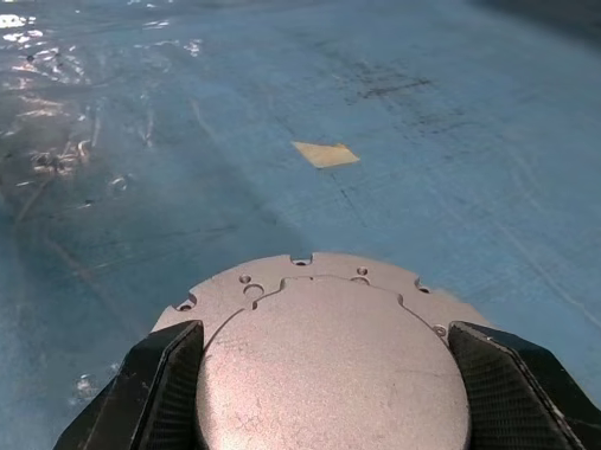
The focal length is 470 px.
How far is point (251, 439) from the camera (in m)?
0.083
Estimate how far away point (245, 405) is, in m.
0.088
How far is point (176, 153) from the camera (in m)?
0.234
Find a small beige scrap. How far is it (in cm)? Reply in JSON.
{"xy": [324, 156], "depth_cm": 23.8}
